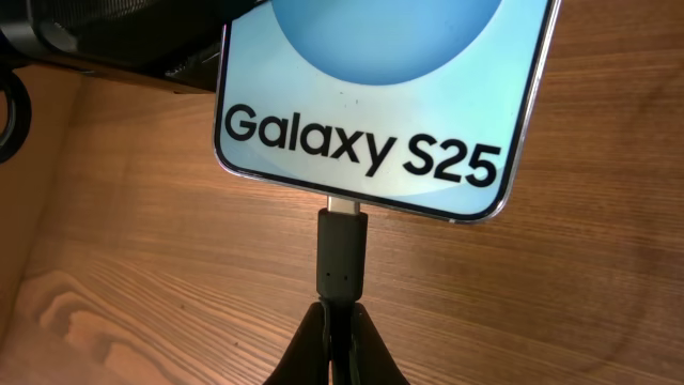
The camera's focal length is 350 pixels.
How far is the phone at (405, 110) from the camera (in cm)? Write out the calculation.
Real size ≈ 7.1 cm
Edge pixels: (216, 110), (530, 110)
Apparent size = 530 - 216 = 314 px
Distance from the camera = focal length * real size / apparent size = 350 * 7.1 / 314 = 7.9 cm
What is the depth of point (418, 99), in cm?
7.5
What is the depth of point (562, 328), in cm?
25.6
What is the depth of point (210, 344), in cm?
41.2
